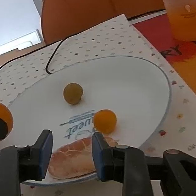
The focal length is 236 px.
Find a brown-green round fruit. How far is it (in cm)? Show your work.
Position in the image: (72, 93)
Opposite edges: (73, 82), (73, 105)
Size in the image = 105 − 82 = 23 px
True size ≈ 3.0 cm
Depth = focal length × true size ÷ size in the image = 236 × 3.0 ÷ 23 = 30.8 cm
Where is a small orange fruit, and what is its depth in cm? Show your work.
Position in the image: (104, 120)
Opposite edges: (93, 122), (116, 122)
Size in the image = 116 − 93 = 23 px
True size ≈ 2.4 cm
Depth = focal length × true size ÷ size in the image = 236 × 2.4 ÷ 23 = 24.6 cm
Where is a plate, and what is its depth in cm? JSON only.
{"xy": [139, 75], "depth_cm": 27.3}
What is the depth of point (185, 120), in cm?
21.6
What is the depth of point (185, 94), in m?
0.246
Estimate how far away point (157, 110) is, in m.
0.208
